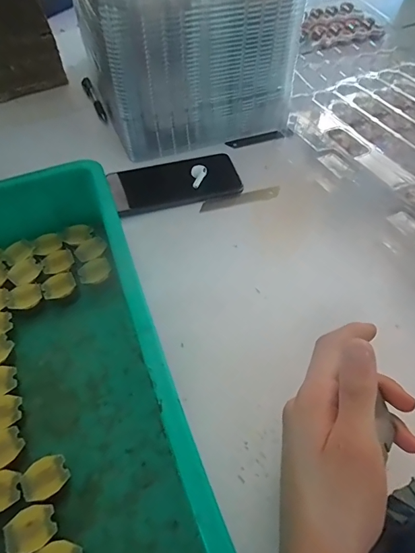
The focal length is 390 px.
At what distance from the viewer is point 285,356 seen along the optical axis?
0.343m

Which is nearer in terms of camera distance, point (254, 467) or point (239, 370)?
point (254, 467)

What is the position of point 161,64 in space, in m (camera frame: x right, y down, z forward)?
(-0.051, -0.235, 0.433)

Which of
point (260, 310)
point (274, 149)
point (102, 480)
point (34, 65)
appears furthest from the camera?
point (34, 65)

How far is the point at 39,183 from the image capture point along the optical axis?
378mm

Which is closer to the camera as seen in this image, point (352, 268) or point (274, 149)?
point (352, 268)

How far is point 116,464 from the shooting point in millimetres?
286

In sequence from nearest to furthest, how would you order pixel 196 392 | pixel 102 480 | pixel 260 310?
pixel 102 480 → pixel 196 392 → pixel 260 310

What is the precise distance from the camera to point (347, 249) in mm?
417

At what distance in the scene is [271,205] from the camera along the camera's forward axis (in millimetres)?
467

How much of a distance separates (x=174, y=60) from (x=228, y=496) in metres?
0.429

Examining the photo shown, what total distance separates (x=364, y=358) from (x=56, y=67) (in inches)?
25.39

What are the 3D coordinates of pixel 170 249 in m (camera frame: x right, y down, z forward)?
(-0.039, -0.029, 0.419)

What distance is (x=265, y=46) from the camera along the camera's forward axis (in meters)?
0.462

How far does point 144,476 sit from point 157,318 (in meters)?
0.135

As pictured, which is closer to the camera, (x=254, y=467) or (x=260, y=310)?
(x=254, y=467)

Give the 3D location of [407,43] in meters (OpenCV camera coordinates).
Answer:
(0.346, -0.405, 0.679)

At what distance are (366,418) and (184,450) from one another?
10.0cm

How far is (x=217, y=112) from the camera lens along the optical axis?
50.6 cm

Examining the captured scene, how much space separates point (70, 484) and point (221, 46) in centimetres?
45.6

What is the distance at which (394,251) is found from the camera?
0.406 m

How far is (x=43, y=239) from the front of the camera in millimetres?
399

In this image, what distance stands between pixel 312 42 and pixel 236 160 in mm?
376
